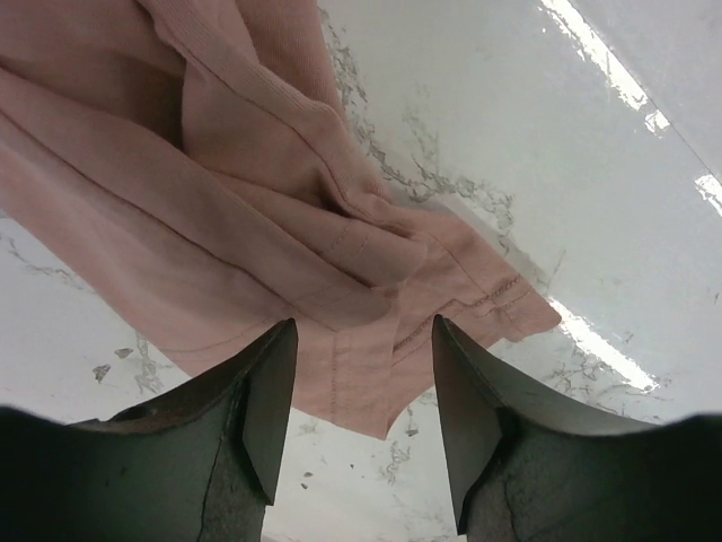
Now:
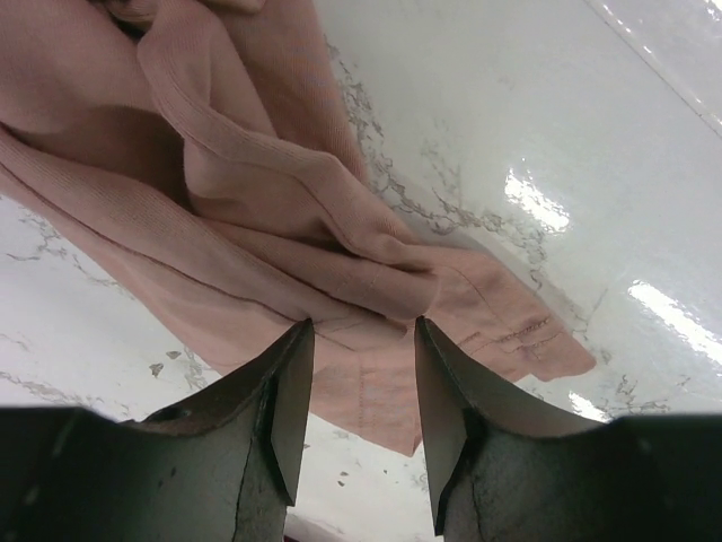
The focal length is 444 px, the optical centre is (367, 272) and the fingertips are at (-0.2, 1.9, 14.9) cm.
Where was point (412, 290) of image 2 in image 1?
[399, 247]
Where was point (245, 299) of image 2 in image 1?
[231, 265]
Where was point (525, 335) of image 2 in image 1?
[497, 297]
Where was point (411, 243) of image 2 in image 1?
[395, 205]
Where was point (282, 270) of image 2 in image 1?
[279, 225]
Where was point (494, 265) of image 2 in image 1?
[468, 230]
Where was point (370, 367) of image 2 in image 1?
[344, 347]
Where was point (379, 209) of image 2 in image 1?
[369, 168]
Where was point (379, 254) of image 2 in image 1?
[370, 213]
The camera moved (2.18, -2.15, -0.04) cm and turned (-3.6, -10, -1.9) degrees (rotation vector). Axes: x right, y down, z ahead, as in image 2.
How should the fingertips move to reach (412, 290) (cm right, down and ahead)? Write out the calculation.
Same point in image 1: (399, 247)
Lens distortion: small
Corrected for the turn = (399, 247) rotated by (3.6, 10, 1.9) degrees = (480, 220)
Disparity in y = 220 − 290 = -70 px
Pixels from centre = 220 − 272 = -52 px
Depth = (focal length × move down − pixels from centre × move ahead) ÷ disparity = (444 × (-2.15) − (-52) × (-0.04)) ÷ (-70) = (-954.6 − 2.08) ÷ (-70) = -956.68 ÷ (-70) = 13.7 cm
Right of the camera = (x − centre x) × depth ÷ focal length = (412 − 367) × 13.7 ÷ 444 = 1.4 cm
Down from the camera = (y − centre y) × depth ÷ focal length = (290 − 272) × 13.7 ÷ 444 = 0.6 cm
Offset = (right, down, depth) − fingertips = (1.4, 0.6, 13.7) − (-0.2, 1.9, 14.9) = (1.6, -1.3, -1.2) cm
If I closed now, would that point be between the fingertips? maybe
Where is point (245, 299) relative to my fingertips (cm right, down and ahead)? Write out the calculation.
Same point in image 1: (231, 265)
Lens distortion: small
Corrected for the turn = (231, 265) rotated by (3.6, 10, 1.9) degrees = (313, 235)
Disparity in x = 313 − 245 = 68 px
Pixels from centre = 313 − 367 = -54 px
Depth = (focal length × move right − pixels from centre × move ahead) ÷ disparity = (444 × 2.18 − (-54) × (-0.04)) ÷ 68 = (967.92 − 2.16) ÷ 68 = 965.76 ÷ 68 = 14.2 cm
Right of the camera = (x − centre x) × depth ÷ focal length = (245 − 367) × 14.2 ÷ 444 = -3.9 cm
Down from the camera = (y − centre y) × depth ÷ focal length = (299 − 272) × 14.2 ÷ 444 = 0.9 cm
Offset = (right, down, depth) − fingertips = (-3.9, 0.9, 14.2) − (-0.2, 1.9, 14.9) = (-3.7, -1.0, -0.7) cm
If I closed now, would that point be between the fingertips? maybe
